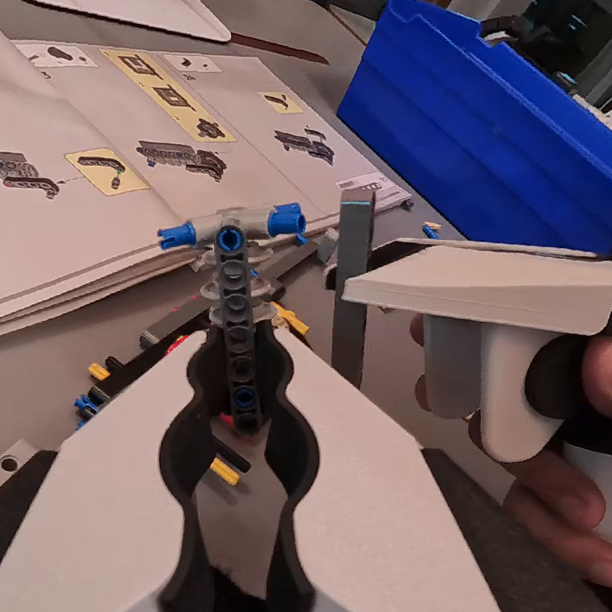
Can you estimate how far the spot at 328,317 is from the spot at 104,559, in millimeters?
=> 261
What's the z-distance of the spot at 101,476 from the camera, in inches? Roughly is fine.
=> 3
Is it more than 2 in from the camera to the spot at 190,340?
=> yes
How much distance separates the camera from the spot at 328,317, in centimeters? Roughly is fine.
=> 33
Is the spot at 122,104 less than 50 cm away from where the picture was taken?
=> yes
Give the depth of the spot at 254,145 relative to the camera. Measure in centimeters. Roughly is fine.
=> 42
